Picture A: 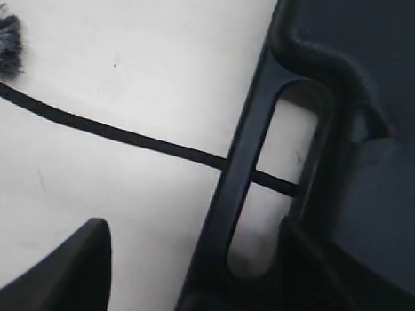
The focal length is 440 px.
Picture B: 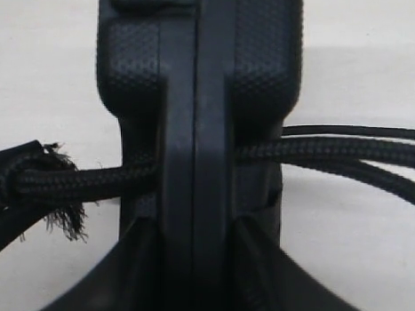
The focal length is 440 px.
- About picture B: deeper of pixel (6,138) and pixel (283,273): pixel (6,138)
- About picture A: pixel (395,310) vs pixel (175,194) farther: pixel (175,194)
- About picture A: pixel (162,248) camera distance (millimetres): 234
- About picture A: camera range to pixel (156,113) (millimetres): 242
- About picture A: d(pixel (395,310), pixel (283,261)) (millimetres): 44
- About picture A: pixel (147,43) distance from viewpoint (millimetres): 246
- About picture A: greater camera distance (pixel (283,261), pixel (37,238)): pixel (37,238)
